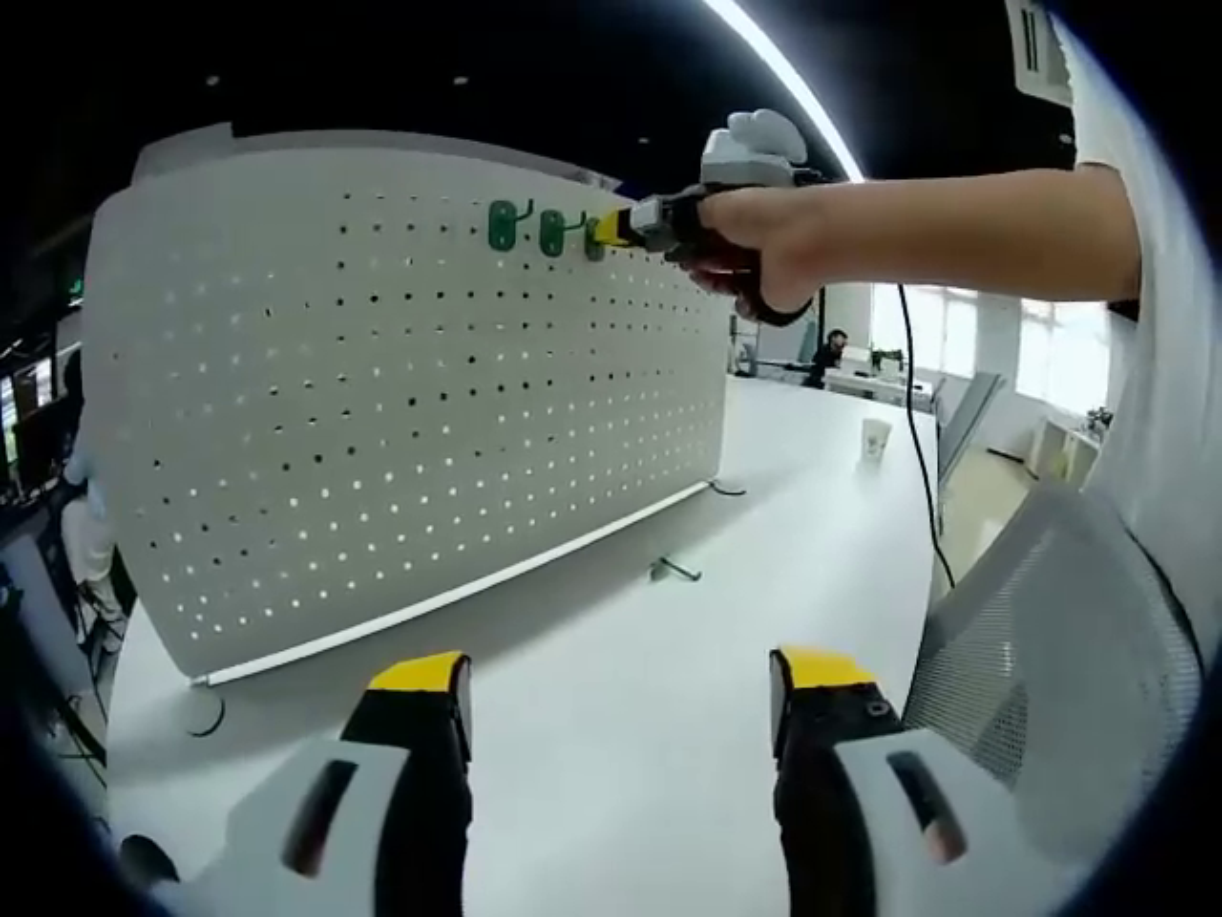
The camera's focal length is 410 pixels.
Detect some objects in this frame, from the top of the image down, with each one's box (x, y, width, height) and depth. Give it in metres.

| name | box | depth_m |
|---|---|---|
| green hook | [487, 199, 48, 53] | 0.271 |
| green hook | [540, 210, 46, 48] | 0.307 |
| green hook | [582, 218, 23, 44] | 0.345 |
| white paper cup | [861, 418, 31, 42] | 0.752 |

